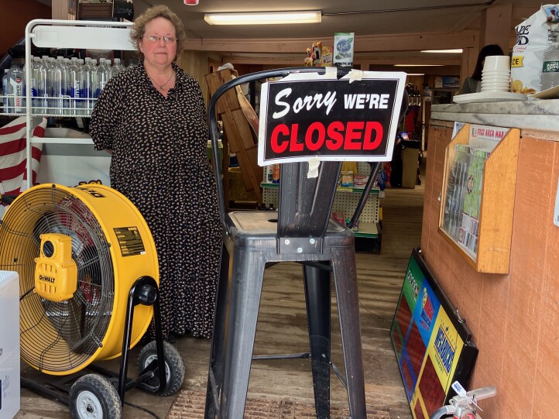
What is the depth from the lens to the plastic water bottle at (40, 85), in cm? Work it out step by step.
Opposite edges: (43, 57), (44, 114)
Real size parallel to the image plane ≈ 34.7 cm
Apparent size = √((44 - 43)² + (114 - 57)²) = 57 px
Focal length ≈ 570 px
Distance from the camera = focal length · real size / apparent size = 570 · 34.7 / 57 = 347.0 cm
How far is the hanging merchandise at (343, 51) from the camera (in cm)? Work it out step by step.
Opposite edges: (344, 32), (342, 66)
Real size parallel to the image plane ≈ 25.0 cm
Apparent size = √((344 - 342)² + (66 - 32)²) = 34 px
Distance from the camera = focal length · real size / apparent size = 570 · 25.0 / 34 = 419.1 cm
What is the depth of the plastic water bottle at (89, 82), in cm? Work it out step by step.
Opposite edges: (88, 57), (89, 115)
Real size parallel to the image plane ≈ 34.6 cm
Apparent size = √((89 - 88)² + (115 - 57)²) = 58 px
Distance from the camera = focal length · real size / apparent size = 570 · 34.6 / 58 = 340.0 cm
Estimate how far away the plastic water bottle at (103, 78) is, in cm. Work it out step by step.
Opposite edges: (99, 58), (98, 97)
Real size parallel to the image plane ≈ 24.1 cm
Apparent size = √((99 - 98)² + (97 - 58)²) = 39 px
Distance from the camera = focal length · real size / apparent size = 570 · 24.1 / 39 = 352.2 cm
